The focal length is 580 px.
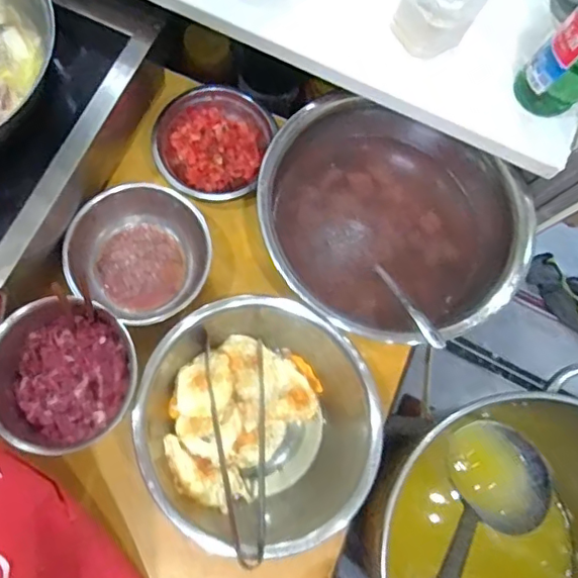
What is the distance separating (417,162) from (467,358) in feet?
2.636

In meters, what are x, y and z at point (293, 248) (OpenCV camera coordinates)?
(0.004, -0.056, 0.774)

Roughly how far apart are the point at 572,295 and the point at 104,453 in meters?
1.257

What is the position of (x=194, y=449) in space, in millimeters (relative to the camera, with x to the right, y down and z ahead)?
(-110, 181, 671)

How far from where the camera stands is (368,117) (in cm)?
68.8

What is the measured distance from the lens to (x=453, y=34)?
0.578 meters

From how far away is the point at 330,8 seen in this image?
2.115ft

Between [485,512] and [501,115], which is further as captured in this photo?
[485,512]

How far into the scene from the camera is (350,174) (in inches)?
29.88

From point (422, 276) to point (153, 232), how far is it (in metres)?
0.347

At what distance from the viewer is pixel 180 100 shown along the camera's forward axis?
751mm

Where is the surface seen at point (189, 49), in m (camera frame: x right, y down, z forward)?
(-0.156, -0.378, 0.862)

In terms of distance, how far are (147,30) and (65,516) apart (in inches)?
20.83

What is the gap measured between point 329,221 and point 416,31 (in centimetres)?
26.9

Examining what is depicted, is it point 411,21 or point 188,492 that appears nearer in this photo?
point 411,21

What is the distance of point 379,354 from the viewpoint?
772 mm

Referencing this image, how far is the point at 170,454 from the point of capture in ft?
2.107

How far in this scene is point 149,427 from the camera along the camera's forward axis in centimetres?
65.9

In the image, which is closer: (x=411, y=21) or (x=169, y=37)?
(x=411, y=21)

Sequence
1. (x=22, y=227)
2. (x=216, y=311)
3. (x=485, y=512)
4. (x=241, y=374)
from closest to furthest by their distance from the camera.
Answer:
(x=22, y=227) < (x=216, y=311) < (x=241, y=374) < (x=485, y=512)

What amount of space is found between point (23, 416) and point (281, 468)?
0.991 feet

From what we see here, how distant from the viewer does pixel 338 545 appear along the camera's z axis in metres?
0.678

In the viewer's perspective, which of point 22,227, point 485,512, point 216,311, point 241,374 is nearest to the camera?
point 22,227
